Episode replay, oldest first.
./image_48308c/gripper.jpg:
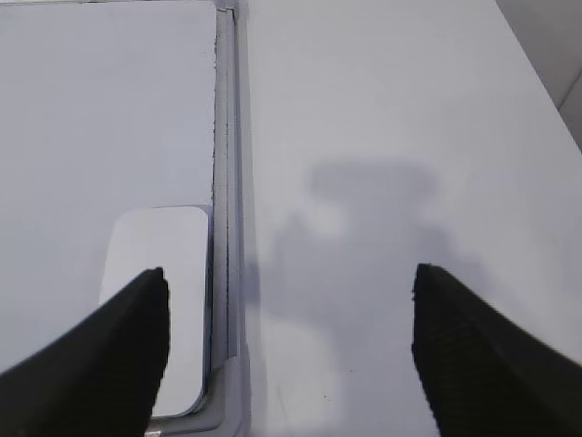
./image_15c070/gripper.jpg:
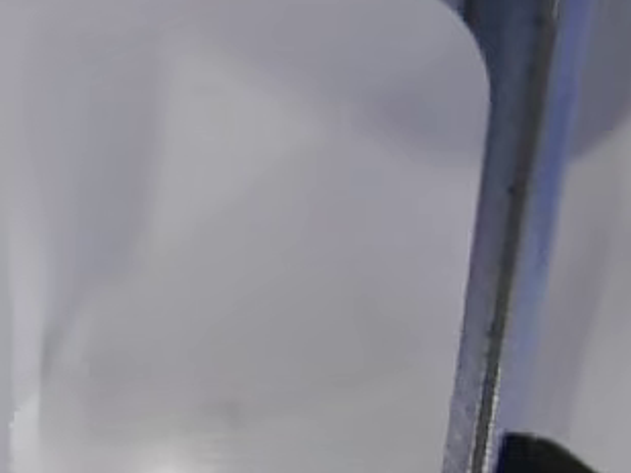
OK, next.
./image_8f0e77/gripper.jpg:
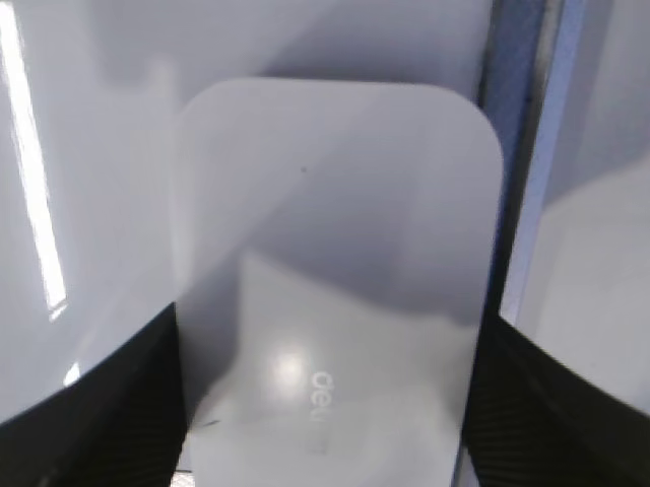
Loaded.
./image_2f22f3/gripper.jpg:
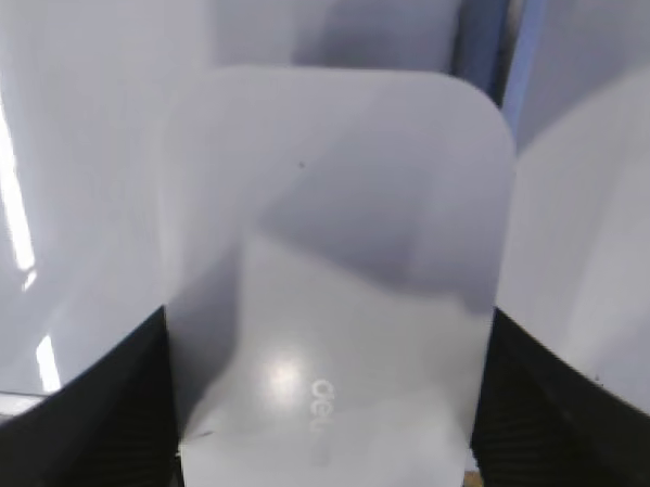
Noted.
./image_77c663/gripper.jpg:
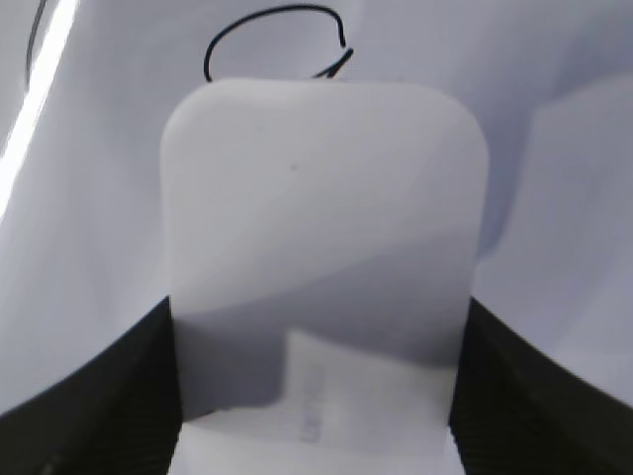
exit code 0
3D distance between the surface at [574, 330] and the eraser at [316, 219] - 18 centimeters
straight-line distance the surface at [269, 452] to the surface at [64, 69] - 19 centimeters
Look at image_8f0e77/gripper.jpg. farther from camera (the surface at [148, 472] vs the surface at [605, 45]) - the surface at [605, 45]
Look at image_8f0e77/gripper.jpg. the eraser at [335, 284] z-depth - 10 centimeters
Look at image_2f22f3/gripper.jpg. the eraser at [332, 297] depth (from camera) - 10 centimeters
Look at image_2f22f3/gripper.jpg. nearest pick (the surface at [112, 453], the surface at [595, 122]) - the surface at [112, 453]
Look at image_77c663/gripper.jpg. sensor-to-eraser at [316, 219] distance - 9 centimeters
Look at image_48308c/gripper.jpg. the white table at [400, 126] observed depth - 40 centimeters
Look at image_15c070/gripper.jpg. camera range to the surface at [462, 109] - 13 centimeters
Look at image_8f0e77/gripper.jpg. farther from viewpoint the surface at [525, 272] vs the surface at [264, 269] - the surface at [525, 272]
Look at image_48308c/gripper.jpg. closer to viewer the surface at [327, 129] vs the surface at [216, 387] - the surface at [216, 387]
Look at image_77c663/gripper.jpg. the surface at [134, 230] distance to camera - 23 centimeters
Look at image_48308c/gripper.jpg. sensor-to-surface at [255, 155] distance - 38 centimeters
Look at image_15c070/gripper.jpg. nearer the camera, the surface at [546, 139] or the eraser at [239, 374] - the eraser at [239, 374]
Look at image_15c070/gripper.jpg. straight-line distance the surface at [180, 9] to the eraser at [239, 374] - 5 centimeters
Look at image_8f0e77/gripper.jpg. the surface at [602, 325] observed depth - 15 centimeters
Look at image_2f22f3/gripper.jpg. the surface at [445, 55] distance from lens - 13 centimeters
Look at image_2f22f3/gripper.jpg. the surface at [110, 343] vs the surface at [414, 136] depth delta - 9 centimeters
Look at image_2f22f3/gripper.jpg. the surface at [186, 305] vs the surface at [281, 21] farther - the surface at [281, 21]
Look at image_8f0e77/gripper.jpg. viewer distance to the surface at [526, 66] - 11 centimeters
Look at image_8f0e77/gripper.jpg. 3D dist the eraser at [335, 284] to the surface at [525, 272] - 7 centimeters
